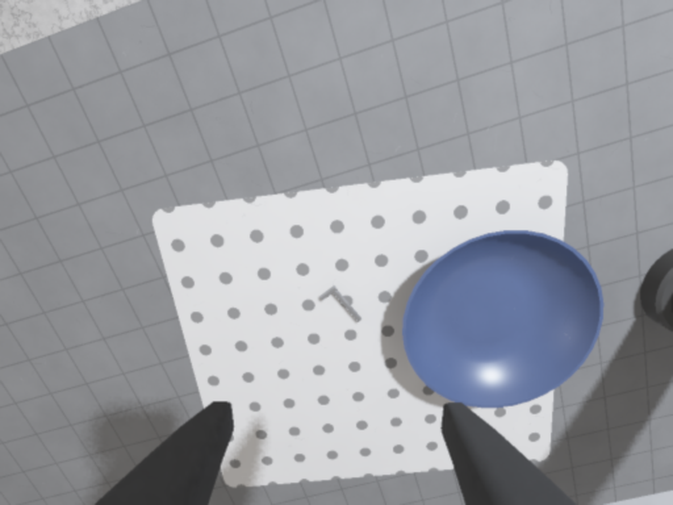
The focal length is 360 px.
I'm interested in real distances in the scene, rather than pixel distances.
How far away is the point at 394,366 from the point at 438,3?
327 millimetres

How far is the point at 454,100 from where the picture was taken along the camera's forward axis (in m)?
0.304

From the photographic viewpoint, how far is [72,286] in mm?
357

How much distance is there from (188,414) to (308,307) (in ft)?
0.620

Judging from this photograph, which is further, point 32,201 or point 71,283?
point 71,283

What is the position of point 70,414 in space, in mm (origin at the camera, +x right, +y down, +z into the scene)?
(-295, 180, 403)

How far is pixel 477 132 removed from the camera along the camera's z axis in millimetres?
311

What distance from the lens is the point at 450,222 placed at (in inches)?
13.14

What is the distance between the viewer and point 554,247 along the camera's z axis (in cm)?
30.9

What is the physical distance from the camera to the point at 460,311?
35.5 cm

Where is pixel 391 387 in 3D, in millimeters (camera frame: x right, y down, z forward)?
(58, 143, 387)

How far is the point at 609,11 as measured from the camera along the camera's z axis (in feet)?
0.931

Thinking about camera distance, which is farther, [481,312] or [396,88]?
[481,312]

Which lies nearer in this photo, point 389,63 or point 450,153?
point 389,63

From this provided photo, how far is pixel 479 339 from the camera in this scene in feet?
1.196

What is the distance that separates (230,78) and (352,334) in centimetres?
25.9

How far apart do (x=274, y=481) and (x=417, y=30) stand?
19.15 inches
